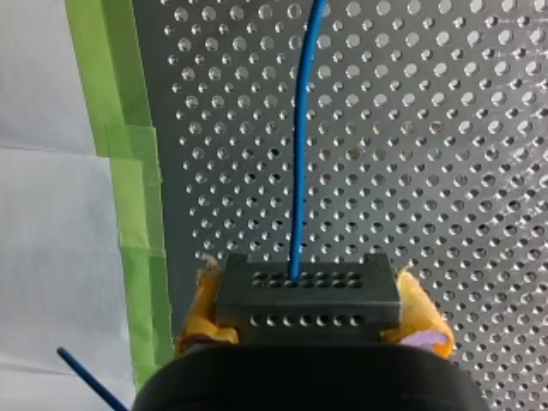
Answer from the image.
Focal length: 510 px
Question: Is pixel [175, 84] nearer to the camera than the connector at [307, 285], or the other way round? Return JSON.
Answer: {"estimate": "connector at [307, 285]"}

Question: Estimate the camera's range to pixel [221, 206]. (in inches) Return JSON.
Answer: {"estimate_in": 16.6}

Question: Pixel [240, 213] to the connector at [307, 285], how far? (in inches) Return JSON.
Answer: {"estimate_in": 12.1}

